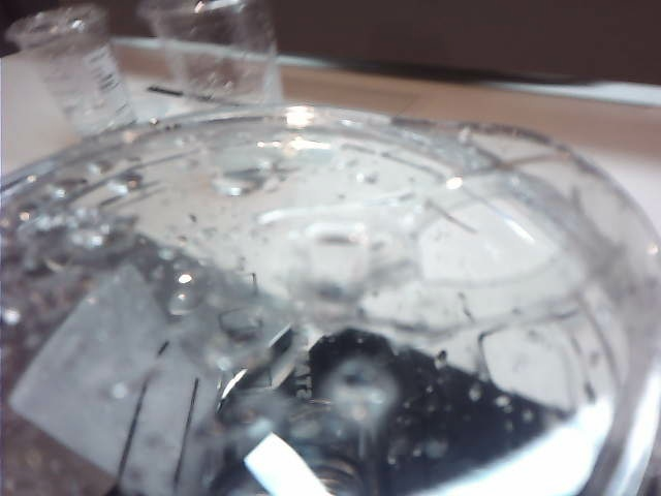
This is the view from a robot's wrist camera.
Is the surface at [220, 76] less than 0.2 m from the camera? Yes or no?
No.
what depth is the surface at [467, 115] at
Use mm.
452
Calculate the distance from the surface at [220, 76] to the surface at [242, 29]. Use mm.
35
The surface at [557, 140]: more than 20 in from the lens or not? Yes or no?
No.
